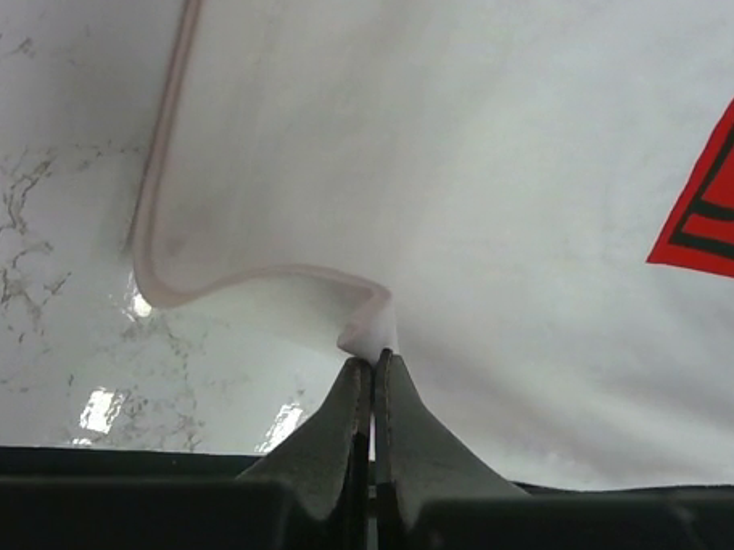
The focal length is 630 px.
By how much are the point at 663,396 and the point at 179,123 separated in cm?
29.3

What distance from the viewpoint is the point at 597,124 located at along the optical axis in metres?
0.237

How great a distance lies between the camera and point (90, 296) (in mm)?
185

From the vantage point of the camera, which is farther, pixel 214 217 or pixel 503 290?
pixel 503 290

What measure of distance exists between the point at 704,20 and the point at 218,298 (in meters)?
0.204

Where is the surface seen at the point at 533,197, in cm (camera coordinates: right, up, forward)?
(6.4, 3.0, 24.2)

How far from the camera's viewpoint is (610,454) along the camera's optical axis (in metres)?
0.334

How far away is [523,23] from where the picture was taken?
0.201 meters

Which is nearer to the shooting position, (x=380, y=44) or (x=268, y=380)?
(x=380, y=44)

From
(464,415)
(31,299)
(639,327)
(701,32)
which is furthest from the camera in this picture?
(639,327)

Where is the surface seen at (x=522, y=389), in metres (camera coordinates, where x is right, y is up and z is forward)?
(0.072, -0.053, 0.289)

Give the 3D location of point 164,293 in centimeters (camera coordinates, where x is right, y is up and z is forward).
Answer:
(-6.1, -0.6, 19.3)

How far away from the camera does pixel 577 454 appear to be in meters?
0.322

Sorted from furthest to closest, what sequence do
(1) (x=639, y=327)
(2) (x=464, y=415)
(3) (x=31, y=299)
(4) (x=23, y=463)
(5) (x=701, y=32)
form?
(1) (x=639, y=327) > (2) (x=464, y=415) > (5) (x=701, y=32) > (4) (x=23, y=463) > (3) (x=31, y=299)

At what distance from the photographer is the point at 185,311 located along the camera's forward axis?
201 millimetres

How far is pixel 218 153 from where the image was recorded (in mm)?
180

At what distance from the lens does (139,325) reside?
197mm

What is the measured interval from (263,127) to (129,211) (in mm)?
44

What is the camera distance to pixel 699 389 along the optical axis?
1.166 feet

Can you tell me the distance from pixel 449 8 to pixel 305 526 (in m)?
0.178

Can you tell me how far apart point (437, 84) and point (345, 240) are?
0.058 meters

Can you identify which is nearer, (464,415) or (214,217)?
(214,217)

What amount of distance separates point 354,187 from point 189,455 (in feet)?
0.385
